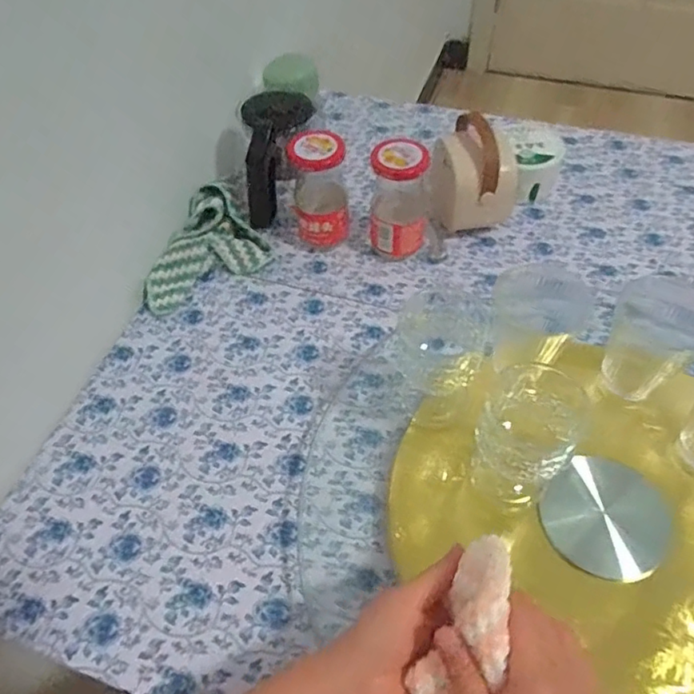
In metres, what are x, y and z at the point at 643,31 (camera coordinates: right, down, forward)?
(0.994, -1.058, 1.899)

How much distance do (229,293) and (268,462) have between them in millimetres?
212

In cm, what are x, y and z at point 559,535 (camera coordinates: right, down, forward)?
(17.3, 15.3, 46.1)

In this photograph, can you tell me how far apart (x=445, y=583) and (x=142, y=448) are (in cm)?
30.2

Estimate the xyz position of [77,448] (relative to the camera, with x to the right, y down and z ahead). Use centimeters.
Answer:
(-24.5, 9.3, 51.5)

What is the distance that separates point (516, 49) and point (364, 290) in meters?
1.764

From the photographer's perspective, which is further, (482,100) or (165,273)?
(482,100)

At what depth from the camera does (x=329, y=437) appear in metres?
0.515

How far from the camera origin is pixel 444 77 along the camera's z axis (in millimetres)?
2035

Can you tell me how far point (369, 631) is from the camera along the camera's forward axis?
0.337 m

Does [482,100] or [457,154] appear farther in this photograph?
[482,100]

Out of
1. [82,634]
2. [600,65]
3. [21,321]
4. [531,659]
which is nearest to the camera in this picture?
[531,659]

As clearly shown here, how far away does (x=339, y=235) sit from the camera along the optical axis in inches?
25.64

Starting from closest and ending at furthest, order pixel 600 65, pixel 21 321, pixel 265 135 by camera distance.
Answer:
pixel 21 321 < pixel 265 135 < pixel 600 65

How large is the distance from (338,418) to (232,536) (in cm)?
13.8

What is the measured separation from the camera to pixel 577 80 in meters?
2.024

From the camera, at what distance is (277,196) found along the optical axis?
674mm

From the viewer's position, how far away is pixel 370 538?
0.457 m

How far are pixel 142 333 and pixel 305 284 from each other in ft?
0.594

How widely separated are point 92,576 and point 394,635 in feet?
0.848

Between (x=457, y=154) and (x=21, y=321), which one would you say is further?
(x=457, y=154)

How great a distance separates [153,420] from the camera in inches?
21.02

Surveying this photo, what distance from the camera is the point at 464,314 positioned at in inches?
23.33
